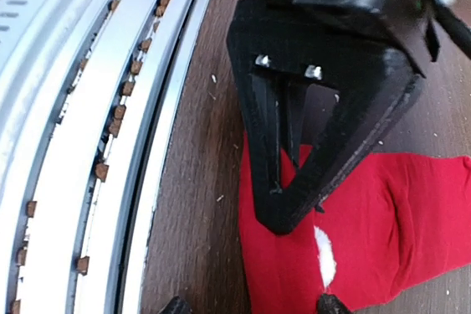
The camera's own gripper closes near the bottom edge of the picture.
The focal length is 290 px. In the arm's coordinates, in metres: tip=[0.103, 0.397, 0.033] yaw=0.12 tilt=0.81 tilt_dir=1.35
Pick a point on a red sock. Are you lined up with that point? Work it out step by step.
Red sock: at (413, 202)
Spot straight below the gripper: (234, 301)
Gap right in the image ≈ 0.112 m
Gap up in the image ≈ 0.046 m
Image right, in the arm's axes = (cos(yaw), sin(yaw)) = (cos(0.12), sin(0.12)) = (0.993, 0.120)
Image up, in the arm's axes = (-sin(yaw), cos(yaw)) = (-0.120, 0.993)
Move = gap right * image right + gap up * image up = 0.112 * (0.993, 0.120) + 0.046 * (-0.120, 0.993) = (0.106, 0.059) m
Goal = tip + move = (0.103, 0.397) + (0.106, 0.059) = (0.209, 0.456) m
Length of the move = sqrt(0.106^2 + 0.059^2) = 0.121 m
Lined up (within 0.02 m)? 0.121 >= 0.02, so no
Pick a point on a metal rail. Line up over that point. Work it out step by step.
Metal rail: at (79, 168)
Spot straight below the gripper: (234, 301)
Gap right in the image ≈ -0.072 m
Gap up in the image ≈ 0.056 m
Image right, in the arm's axes = (cos(yaw), sin(yaw)) = (cos(0.12), sin(0.12)) = (0.993, 0.120)
Image up, in the arm's axes = (-sin(yaw), cos(yaw)) = (-0.120, 0.993)
Move = gap right * image right + gap up * image up = -0.072 * (0.993, 0.120) + 0.056 * (-0.120, 0.993) = (-0.078, 0.047) m
Goal = tip + move = (0.103, 0.397) + (-0.078, 0.047) = (0.025, 0.444) m
Length of the move = sqrt((-0.078)^2 + 0.047^2) = 0.091 m
Lined up already (within 0.02 m)? 0.091 >= 0.02, so no
